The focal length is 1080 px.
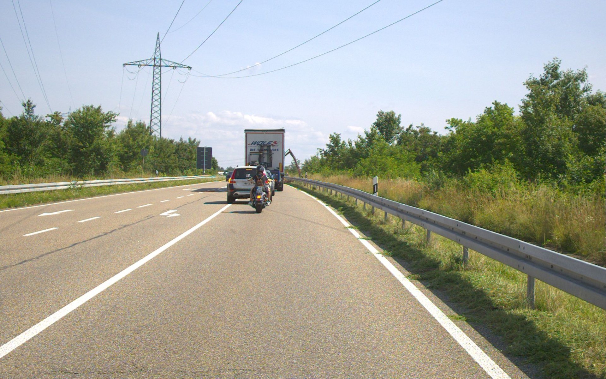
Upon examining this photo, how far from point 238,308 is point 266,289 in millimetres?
1698

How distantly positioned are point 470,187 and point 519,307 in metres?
30.5

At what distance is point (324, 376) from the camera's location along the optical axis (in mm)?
7715

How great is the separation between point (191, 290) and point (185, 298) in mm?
700

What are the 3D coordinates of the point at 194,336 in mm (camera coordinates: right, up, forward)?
(-939, -1318, 9502)

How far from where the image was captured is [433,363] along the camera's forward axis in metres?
8.24

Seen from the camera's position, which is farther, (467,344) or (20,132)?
(20,132)

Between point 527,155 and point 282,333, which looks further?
point 527,155

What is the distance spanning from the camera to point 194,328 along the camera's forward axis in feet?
32.2

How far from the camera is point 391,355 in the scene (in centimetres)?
857

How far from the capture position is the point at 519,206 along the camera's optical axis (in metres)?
27.7

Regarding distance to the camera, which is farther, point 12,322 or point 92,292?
point 92,292

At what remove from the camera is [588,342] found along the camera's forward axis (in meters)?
8.67

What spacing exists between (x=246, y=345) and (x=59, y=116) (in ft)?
233

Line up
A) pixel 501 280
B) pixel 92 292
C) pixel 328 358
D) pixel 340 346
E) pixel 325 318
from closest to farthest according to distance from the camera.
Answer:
pixel 328 358, pixel 340 346, pixel 325 318, pixel 92 292, pixel 501 280

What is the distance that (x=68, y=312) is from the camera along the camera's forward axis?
441 inches

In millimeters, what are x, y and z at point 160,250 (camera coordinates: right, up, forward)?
(-2369, -1095, 18248)

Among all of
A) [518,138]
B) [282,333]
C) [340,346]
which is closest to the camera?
[340,346]

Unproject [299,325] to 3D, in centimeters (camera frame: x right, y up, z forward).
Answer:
(-2, -130, 1015)

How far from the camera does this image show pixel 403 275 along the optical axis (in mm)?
14680

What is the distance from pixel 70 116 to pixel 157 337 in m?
69.9

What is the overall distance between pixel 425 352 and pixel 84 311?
3748 millimetres

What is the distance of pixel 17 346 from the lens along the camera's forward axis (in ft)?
29.1
